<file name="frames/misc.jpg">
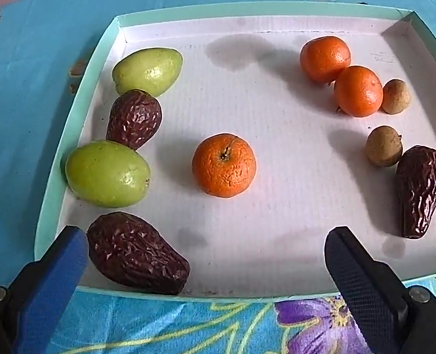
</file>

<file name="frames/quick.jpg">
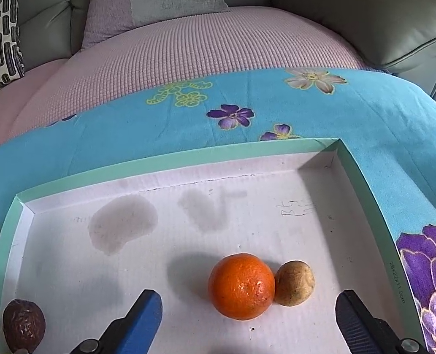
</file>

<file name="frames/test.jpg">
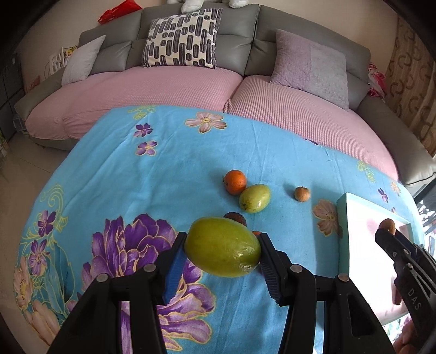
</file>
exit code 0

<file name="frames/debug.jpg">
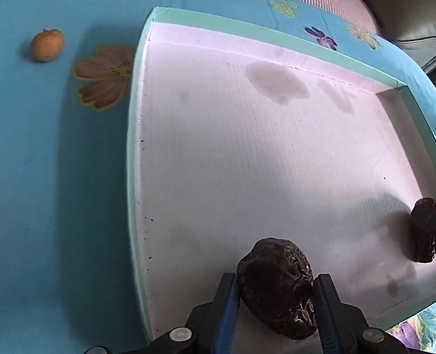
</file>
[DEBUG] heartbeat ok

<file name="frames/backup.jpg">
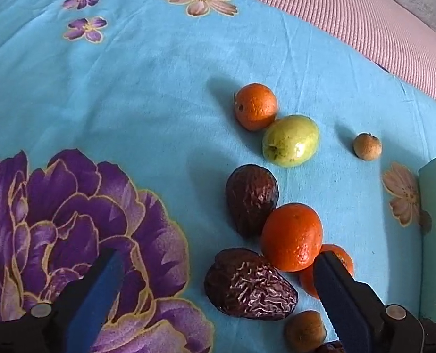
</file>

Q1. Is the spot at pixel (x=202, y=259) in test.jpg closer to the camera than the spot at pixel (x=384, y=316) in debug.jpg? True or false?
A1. true

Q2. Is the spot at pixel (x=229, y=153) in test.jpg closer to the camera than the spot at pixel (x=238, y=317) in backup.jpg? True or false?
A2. false

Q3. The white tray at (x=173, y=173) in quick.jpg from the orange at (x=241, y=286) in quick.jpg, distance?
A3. 4.2 inches

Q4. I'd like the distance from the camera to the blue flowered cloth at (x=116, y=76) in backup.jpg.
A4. 8.1 inches

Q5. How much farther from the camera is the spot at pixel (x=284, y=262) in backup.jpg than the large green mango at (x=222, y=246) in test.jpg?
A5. 2.4 inches

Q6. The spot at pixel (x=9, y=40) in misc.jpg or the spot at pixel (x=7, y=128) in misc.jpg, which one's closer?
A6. the spot at pixel (x=7, y=128) in misc.jpg

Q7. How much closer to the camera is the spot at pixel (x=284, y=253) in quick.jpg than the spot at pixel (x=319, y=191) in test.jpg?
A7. 4.3 inches

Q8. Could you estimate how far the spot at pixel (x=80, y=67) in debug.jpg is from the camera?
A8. 7.0 inches

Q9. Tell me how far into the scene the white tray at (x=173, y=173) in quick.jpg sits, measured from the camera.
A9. 7.7 inches

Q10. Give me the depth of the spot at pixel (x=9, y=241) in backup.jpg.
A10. 5.1 inches

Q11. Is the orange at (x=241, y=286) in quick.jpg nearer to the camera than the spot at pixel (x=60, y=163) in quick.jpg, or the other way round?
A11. the orange at (x=241, y=286) in quick.jpg

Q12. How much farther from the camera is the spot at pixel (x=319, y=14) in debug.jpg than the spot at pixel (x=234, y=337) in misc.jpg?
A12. 8.2 inches

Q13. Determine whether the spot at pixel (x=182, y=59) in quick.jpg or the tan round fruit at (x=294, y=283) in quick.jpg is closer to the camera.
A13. the tan round fruit at (x=294, y=283) in quick.jpg

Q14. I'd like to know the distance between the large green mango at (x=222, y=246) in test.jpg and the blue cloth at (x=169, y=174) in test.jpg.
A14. 7.3 inches

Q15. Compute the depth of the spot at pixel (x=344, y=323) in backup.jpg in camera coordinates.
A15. 3.2 inches

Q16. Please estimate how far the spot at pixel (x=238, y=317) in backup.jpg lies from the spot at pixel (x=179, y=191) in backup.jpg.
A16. 3.3 inches

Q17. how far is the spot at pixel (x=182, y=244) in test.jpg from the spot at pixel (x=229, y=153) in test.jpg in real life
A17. 8.5 inches

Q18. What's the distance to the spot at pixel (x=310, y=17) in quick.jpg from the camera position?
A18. 20.6 inches

